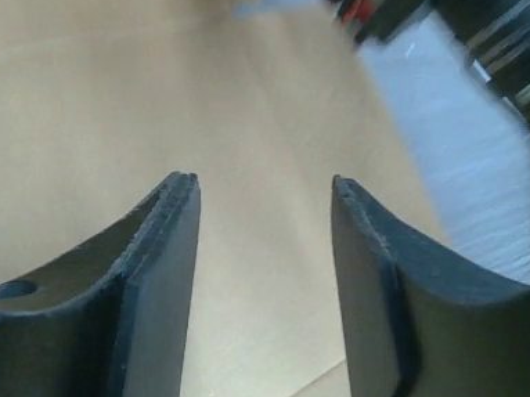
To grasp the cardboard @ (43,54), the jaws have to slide left.
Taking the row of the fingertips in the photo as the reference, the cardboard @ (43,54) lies above it.
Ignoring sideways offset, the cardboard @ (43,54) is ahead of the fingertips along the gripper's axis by 4.1 in.
